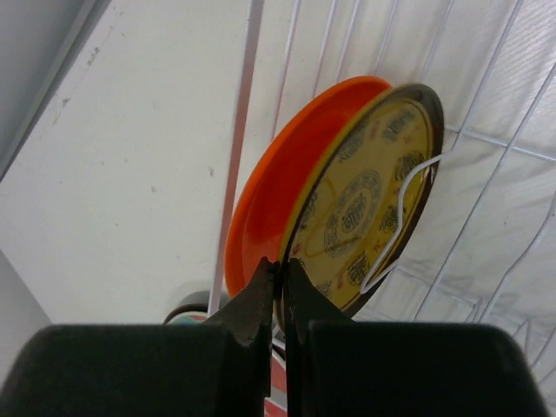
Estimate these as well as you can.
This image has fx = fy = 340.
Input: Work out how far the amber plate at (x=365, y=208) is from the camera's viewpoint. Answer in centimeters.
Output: 19.8 centimeters.
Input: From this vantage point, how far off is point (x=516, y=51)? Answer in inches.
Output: 7.6 inches.
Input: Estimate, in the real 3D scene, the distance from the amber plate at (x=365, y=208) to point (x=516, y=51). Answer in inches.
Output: 4.9 inches.
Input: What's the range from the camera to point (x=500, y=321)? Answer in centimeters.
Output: 25.3 centimeters.
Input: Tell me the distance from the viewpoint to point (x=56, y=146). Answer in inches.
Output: 16.9 inches.
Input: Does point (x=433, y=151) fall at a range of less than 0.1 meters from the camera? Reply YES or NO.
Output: NO.
